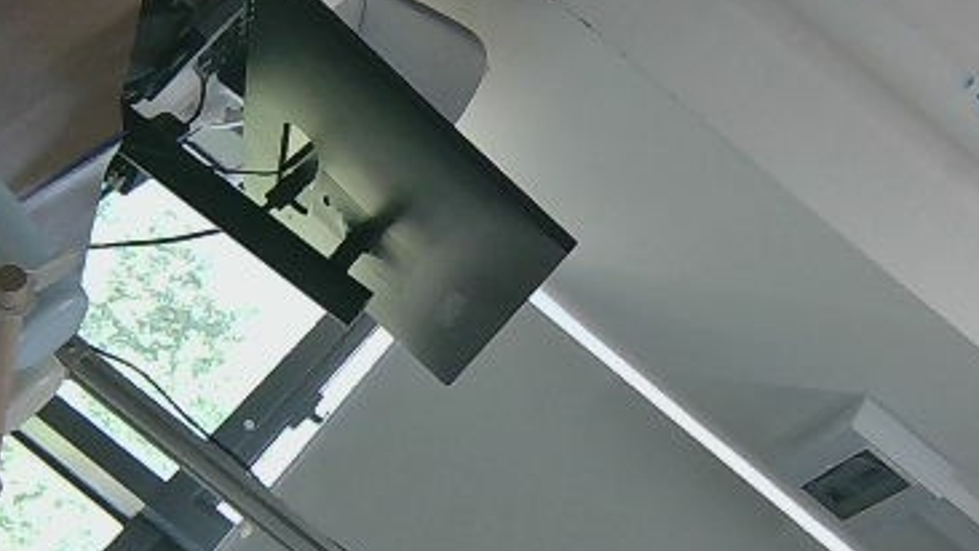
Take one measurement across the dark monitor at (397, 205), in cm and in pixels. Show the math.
True size ≈ 31.8 cm
Edges: (246, 61), (511, 314)
Size in pixels = sqrt((511 - 246)^2 + (314 - 61)^2) = 366 px
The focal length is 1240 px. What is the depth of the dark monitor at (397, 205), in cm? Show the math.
Distance = focal length * true size / size in pixels = 1240 * 31.8 / 366 = 107.7 cm
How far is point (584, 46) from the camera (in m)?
2.35
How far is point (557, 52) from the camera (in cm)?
239.6
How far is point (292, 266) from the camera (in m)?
1.15
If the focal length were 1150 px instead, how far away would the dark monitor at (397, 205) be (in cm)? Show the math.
Distance = focal length * true size / size in pixels = 1150 * 31.8 / 366 = 99.9 cm
